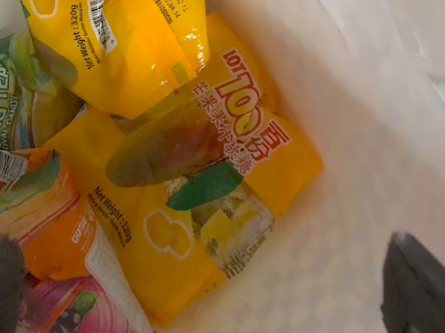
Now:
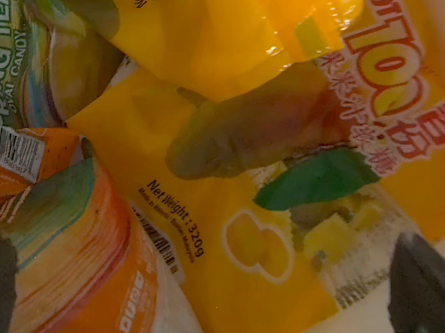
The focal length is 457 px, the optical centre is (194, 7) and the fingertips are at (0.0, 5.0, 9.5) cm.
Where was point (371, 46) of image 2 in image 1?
[232, 92]
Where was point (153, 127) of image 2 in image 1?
[97, 148]
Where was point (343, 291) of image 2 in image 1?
[228, 265]
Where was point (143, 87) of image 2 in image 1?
[91, 121]
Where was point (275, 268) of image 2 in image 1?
[180, 249]
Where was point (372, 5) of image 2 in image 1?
[227, 64]
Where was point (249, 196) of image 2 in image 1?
[162, 200]
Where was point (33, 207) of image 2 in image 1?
[21, 185]
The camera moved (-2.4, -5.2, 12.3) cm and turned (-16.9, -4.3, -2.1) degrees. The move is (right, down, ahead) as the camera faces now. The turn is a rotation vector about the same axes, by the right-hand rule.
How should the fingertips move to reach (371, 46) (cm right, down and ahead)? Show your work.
Same point in image 1: (232, 92)
Lens distortion: small
Corrected for the turn = (232, 92) rotated by (16.9, 4.3, 2.1) degrees = (266, -42)
Parallax in x = 266 - 371 = -105 px
Pixels from centre = 266 - 194 = 72 px
Depth = (focal length * move right - pixels from centre * move ahead) / parallax = (457 * (-2.4) - 72 * 12.3) / (-105) = (-1096.8 - 885.6) / (-105) = -1982.4 / (-105) = 18.9 cm
Right of the camera = (x - centre x) * depth / focal length = (371 - 194) * 18.9 / 457 = 7.3 cm
Down from the camera = (y - centre y) * depth / focal length = (46 - 7) * 18.9 / 457 = 1.6 cm
From the fingertips = (right, down, depth) - fingertips = (7.3, 1.6, 18.9) - (0.0, 5.0, 9.5) = (7.3, -3.4, 9.4) cm
If I closed now, would that point be between the fingertips? no
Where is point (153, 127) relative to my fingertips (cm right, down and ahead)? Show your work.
Same point in image 1: (97, 148)
Lens distortion: small
Corrected for the turn = (97, 148) rotated by (16.9, 4.3, 2.1) degrees = (134, 5)
Parallax in y = 5 - 127 = -122 px
Pixels from centre = 5 - 7 = -2 px
Depth = (focal length * move down - pixels from centre * move ahead) / parallax = (457 * (-5.2) - (-2) * 12.3) / (-122) = (-2376.4 - (-24.6)) / (-122) = -2351.8 / (-122) = 19.3 cm
Right of the camera ≈ -1.7 cm
Down from the camera ≈ 4.7 cm
From the fingertips = (right, down, depth) - fingertips = (-1.7, 4.7, 19.3) - (0.0, 5.0, 9.5) = (-1.7, -0.3, 9.8) cm
If I closed now, would that point be between the fingertips? no
